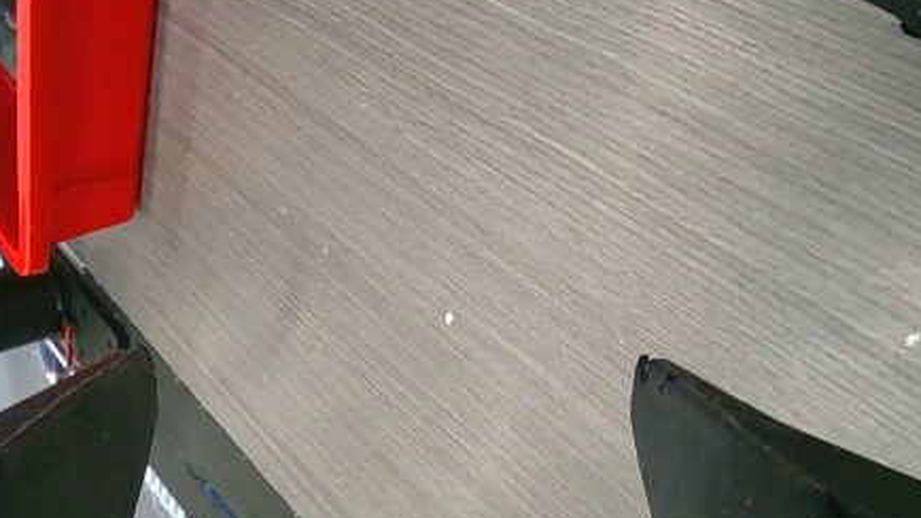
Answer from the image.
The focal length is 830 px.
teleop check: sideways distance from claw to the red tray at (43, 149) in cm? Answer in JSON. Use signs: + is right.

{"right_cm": -18.6}

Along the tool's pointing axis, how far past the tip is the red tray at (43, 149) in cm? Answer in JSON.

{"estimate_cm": 24.6}

